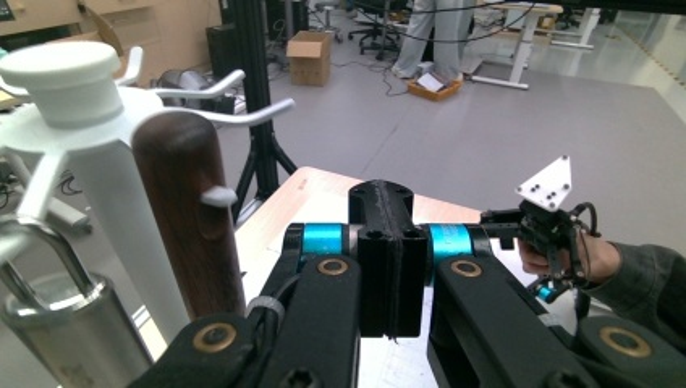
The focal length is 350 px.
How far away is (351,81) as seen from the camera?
3.094 meters

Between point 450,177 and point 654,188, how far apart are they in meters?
1.113

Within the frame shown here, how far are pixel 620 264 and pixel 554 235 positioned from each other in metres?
0.100

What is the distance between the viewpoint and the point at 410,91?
9.539 feet

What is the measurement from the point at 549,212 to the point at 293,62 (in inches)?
109.93

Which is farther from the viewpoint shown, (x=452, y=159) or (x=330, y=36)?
(x=330, y=36)

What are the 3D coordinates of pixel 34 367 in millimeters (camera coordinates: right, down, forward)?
(-930, 525, 1053)

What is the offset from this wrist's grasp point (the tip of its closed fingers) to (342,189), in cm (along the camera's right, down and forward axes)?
(-1.2, -1.6, 68.1)

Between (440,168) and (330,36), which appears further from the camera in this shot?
(330,36)

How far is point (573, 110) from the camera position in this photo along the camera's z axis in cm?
273.2

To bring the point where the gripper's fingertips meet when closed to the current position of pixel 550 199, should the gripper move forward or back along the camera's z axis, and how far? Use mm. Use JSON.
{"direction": "forward", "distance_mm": 300}

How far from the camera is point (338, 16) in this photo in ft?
15.271

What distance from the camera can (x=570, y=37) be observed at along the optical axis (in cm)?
452.8

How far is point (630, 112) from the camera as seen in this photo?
2730mm

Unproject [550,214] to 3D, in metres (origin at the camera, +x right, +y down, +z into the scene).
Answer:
(0.251, 0.025, 0.422)

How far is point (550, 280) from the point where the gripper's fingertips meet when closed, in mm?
382

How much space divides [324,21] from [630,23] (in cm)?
443.2

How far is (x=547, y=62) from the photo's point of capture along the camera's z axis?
12.312 ft

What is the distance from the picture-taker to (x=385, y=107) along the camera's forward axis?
2660 mm

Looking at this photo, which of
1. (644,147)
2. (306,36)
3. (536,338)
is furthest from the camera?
(306,36)

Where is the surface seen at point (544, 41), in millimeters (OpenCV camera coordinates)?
(2467, -1876, 4277)

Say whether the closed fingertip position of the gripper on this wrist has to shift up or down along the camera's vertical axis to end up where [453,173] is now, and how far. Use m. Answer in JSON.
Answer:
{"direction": "up", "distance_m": 0.119}

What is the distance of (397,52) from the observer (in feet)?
11.980

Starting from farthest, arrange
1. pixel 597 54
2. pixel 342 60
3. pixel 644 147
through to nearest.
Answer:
pixel 597 54
pixel 342 60
pixel 644 147

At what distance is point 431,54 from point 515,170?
1.753 m

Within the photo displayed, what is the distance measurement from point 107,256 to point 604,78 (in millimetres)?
4240
